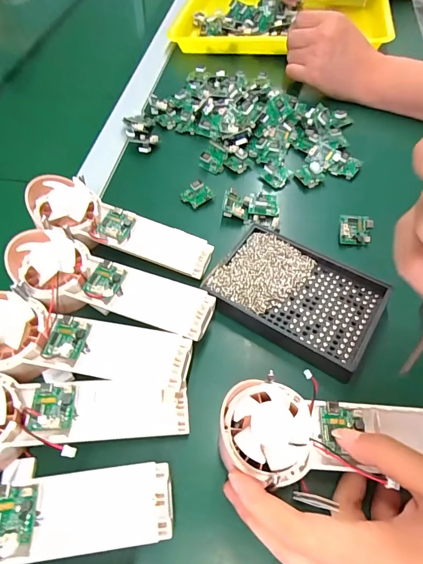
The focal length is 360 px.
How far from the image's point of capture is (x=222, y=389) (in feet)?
0.95

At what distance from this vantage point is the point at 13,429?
24.7 cm

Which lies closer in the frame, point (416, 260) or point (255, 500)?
point (416, 260)

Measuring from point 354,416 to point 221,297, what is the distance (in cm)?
13.2

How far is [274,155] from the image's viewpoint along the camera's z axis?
1.395 feet

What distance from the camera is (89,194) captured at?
359mm

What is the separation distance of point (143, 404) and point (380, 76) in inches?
18.32

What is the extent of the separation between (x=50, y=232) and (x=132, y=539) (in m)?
0.24

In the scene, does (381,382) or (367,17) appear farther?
(367,17)

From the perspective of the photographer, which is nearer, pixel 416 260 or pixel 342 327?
pixel 416 260

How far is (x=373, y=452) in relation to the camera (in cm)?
21.1

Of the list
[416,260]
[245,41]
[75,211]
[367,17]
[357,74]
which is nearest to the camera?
[416,260]

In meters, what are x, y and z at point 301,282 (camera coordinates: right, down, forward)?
(0.079, 0.001, 0.320)

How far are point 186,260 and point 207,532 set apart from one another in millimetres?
208

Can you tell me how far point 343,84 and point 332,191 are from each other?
0.538ft

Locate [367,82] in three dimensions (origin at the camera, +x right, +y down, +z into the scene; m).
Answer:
(0.194, -0.249, 0.452)

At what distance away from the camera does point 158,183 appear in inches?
17.58

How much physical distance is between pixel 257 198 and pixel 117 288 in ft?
0.59

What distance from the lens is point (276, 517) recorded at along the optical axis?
0.615ft

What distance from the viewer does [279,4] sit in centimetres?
59.7

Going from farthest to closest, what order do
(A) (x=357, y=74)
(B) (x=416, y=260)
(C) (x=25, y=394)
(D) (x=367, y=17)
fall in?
1. (D) (x=367, y=17)
2. (A) (x=357, y=74)
3. (C) (x=25, y=394)
4. (B) (x=416, y=260)

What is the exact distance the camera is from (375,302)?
1.014 ft

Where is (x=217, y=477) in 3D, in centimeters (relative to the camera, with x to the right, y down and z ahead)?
(0.4, 13.8, 25.5)
